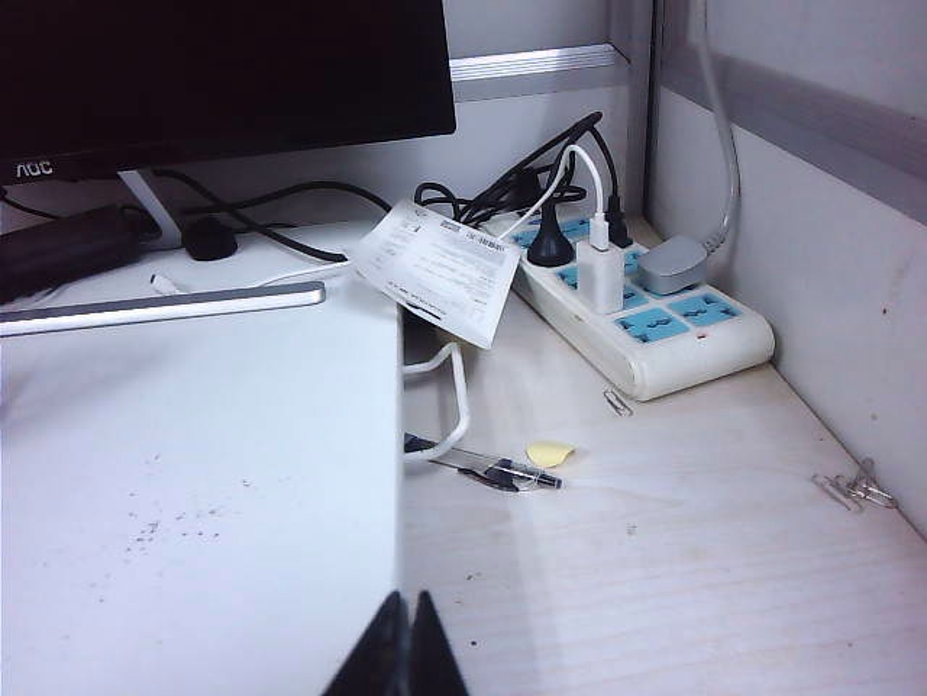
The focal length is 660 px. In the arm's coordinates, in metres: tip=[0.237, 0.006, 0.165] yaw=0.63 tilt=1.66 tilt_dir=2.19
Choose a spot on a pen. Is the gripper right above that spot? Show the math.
Pen: pixel (493, 470)
Going straight down, the gripper lands: below the image
Error right in the image ≈ 0.002 m
Error up in the image ≈ 0.223 m
Image right, in the arm's axes = (cos(yaw), sin(yaw)) = (cos(0.63), sin(0.63)) = (0.808, 0.589)
Image up, in the arm's axes = (-sin(yaw), cos(yaw)) = (-0.589, 0.808)
Move = error right × image right + error up × image up = 0.002 × (0.808, 0.589) + 0.223 × (-0.589, 0.808) = (-0.130, 0.181) m
Target = tip + move = (0.237, 0.006) + (-0.130, 0.181) = (0.107, 0.187) m
Length of the move = √((-0.130)² + 0.181²) = 0.223 m
Lined up (within 0.02 m)? 0.223 ≥ 0.02, so no
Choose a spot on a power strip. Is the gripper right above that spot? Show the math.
Power strip: pixel (638, 297)
Going straight down, the gripper lands: below the image
Error right in the image ≈ 0.106 m
Error up in the image ≈ 0.352 m
Image right, in the arm's axes = (cos(yaw), sin(yaw)) = (cos(0.63), sin(0.63)) = (0.808, 0.589)
Image up, in the arm's axes = (-sin(yaw), cos(yaw)) = (-0.589, 0.808)
Move = error right × image right + error up × image up = 0.106 × (0.808, 0.589) + 0.352 × (-0.589, 0.808) = (-0.122, 0.347) m
Target = tip + move = (0.237, 0.006) + (-0.122, 0.347) = (0.115, 0.353) m
Length of the move = √((-0.122)² + 0.347²) = 0.368 m
Lined up (within 0.02 m)? 0.368 ≥ 0.02, so no
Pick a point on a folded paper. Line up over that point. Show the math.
Folded paper: pixel (433, 268)
Going straight down, the gripper lands: below the image
Error right in the image ≈ -0.031 m
Error up in the image ≈ 0.354 m
Image right, in the arm's axes = (cos(yaw), sin(yaw)) = (cos(0.63), sin(0.63)) = (0.808, 0.589)
Image up, in the arm's axes = (-sin(yaw), cos(yaw)) = (-0.589, 0.808)
Move = error right × image right + error up × image up = -0.031 × (0.808, 0.589) + 0.354 × (-0.589, 0.808) = (-0.234, 0.268) m
Target = tip + move = (0.237, 0.006) + (-0.234, 0.268) = (0.003, 0.274) m
Length of the move = √((-0.234)² + 0.268²) = 0.356 m
Already lined up (within 0.02 m)? 0.356 ≥ 0.02, so no
